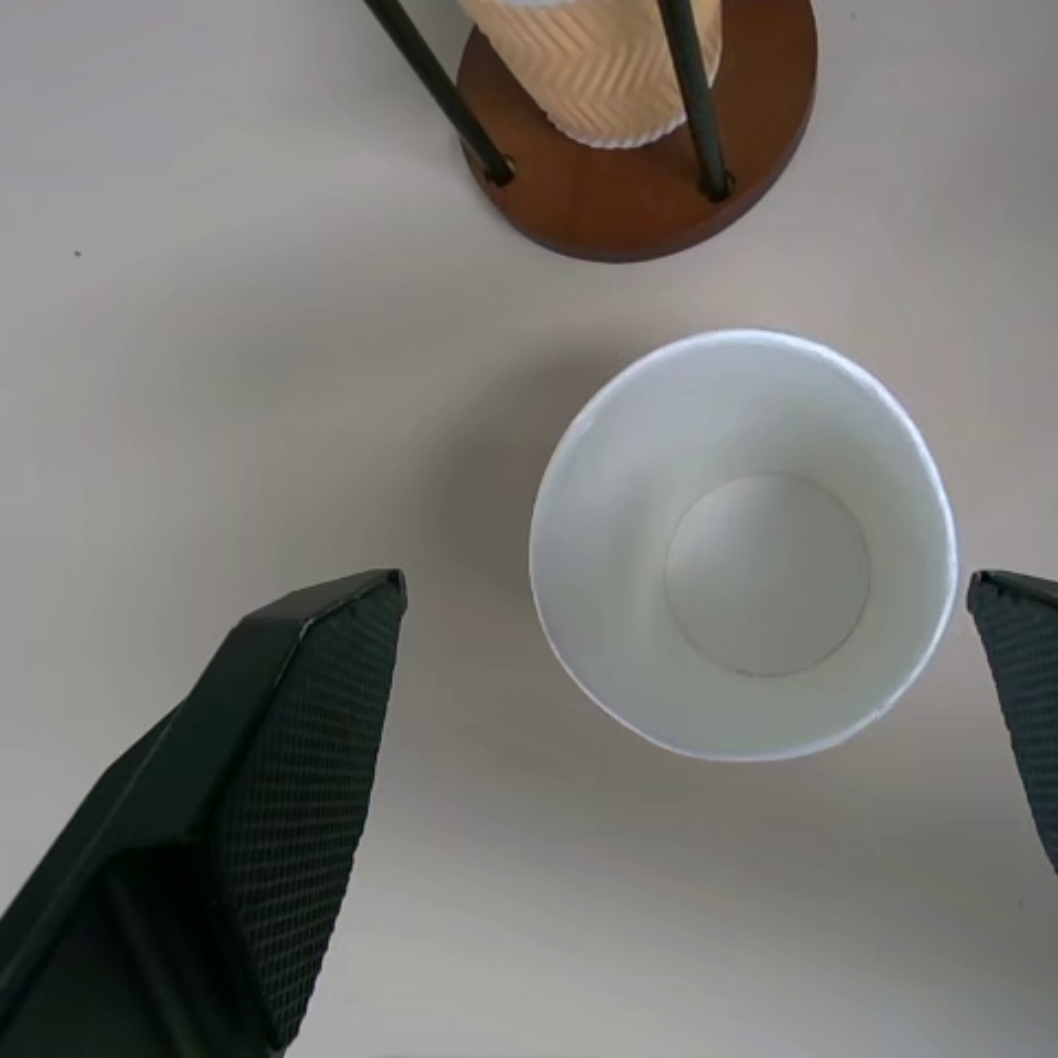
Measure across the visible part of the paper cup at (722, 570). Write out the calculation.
True span ≈ 8.0 cm
Edges: (594, 699), (894, 399)
Span in the image = sqrt((894 - 594)^2 + (699 - 399)^2) = 424 px
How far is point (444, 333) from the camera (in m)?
0.27
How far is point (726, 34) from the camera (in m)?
0.24
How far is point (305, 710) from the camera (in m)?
0.07
